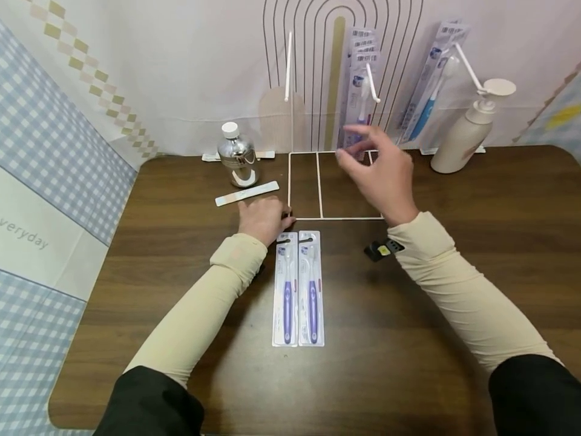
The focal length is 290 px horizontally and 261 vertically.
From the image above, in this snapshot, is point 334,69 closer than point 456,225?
Yes

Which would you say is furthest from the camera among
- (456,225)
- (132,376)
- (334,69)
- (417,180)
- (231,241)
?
(417,180)

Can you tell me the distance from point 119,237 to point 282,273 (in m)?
0.361

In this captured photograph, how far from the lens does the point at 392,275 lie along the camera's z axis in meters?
0.520

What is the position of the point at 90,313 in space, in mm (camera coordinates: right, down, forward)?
(-358, 190, 506)

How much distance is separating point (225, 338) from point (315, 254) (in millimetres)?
224

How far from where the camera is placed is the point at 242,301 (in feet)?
1.675

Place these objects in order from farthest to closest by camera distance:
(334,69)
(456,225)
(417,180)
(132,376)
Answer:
(417,180), (456,225), (334,69), (132,376)

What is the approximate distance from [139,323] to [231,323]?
15.9 cm

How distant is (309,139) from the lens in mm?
671

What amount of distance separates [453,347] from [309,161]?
19.05 inches

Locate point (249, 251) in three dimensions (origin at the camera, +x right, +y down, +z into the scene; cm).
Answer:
(-6.3, 5.6, 44.0)

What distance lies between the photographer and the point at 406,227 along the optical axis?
368mm

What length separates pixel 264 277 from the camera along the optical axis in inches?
20.90

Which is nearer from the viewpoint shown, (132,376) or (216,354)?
(132,376)

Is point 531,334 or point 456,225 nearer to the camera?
point 531,334

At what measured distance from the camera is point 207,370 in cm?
44.8

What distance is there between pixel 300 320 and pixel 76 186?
46.4cm

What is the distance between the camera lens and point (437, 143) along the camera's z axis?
2.224ft

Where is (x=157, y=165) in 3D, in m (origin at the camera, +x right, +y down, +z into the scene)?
(-0.334, -0.145, 0.717)

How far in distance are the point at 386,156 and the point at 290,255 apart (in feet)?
0.877

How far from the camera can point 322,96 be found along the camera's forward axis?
0.574 m

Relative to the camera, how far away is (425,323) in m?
0.483
